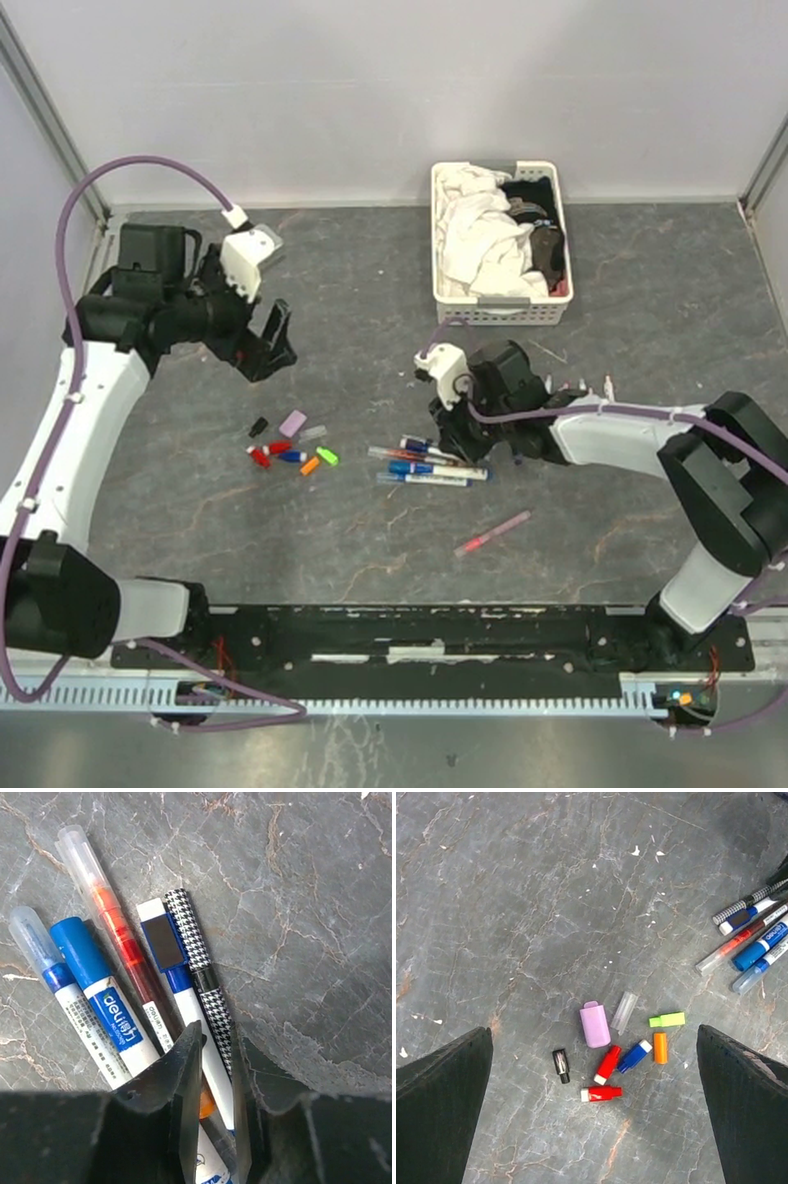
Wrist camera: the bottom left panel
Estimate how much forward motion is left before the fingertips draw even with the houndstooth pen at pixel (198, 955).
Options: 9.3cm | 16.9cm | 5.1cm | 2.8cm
2.8cm
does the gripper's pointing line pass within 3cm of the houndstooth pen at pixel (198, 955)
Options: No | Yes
Yes
